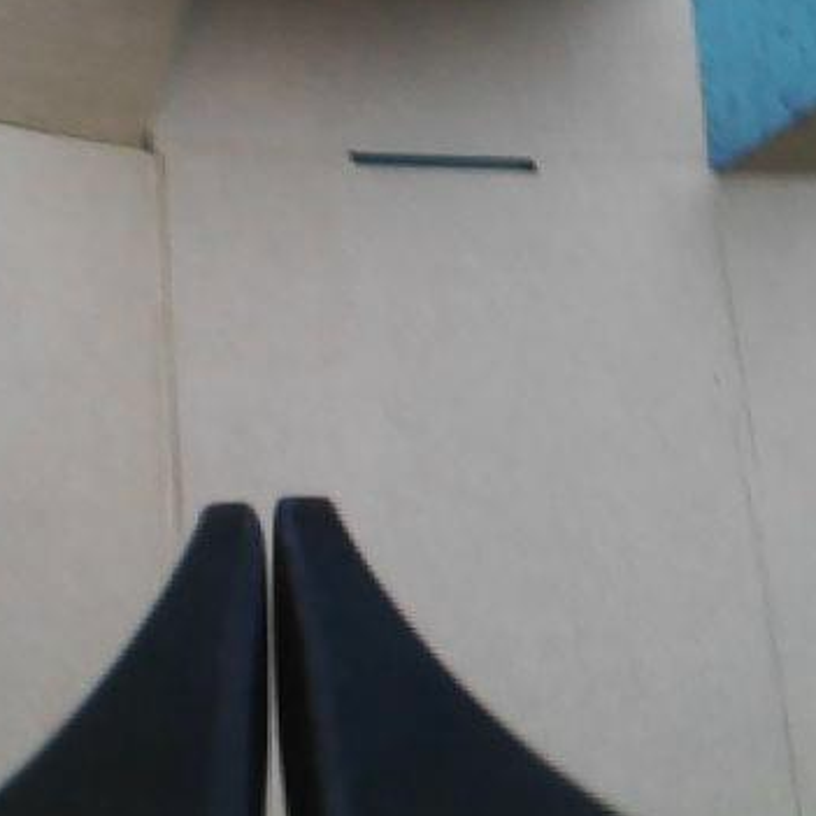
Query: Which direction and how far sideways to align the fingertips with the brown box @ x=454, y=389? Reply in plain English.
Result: For the fingers to line up with the brown box @ x=454, y=389, the hand should shift 6.2 cm right.
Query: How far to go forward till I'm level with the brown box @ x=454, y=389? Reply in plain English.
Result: For the fingertips to be even with the brown box @ x=454, y=389, the arm must advance 22.6 cm.
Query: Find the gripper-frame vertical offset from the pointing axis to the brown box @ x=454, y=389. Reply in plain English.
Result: The up/down offset of the brown box @ x=454, y=389 from the tool axis, in the end effector's frame, is 8.7 cm down.
